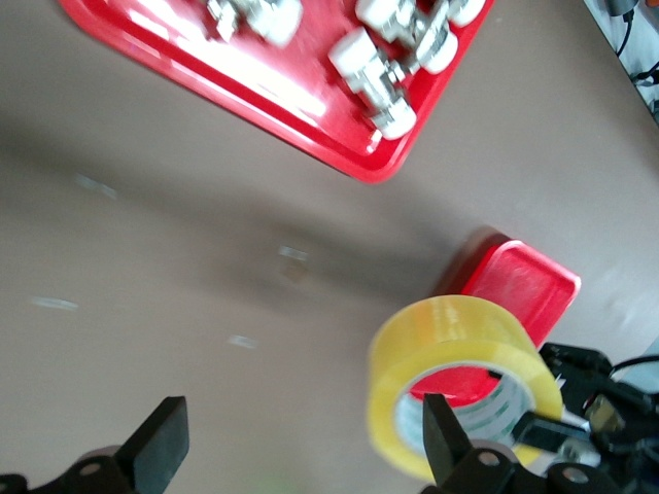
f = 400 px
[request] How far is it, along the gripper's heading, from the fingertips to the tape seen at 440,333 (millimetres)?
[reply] 76 mm.
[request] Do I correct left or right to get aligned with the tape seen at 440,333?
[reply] Right.
